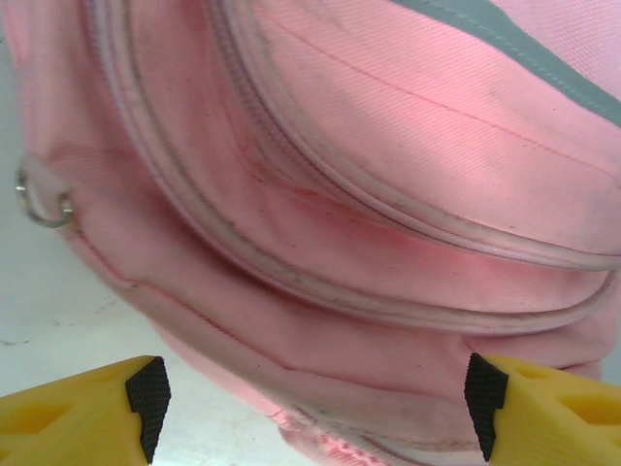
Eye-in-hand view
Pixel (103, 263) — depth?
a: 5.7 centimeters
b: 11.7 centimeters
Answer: b
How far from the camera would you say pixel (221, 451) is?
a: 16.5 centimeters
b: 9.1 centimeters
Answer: a
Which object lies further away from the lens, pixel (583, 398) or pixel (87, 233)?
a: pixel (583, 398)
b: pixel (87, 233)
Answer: b
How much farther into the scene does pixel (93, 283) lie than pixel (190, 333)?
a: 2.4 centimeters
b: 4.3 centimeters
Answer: a
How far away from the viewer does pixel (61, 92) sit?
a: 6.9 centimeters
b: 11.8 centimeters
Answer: b
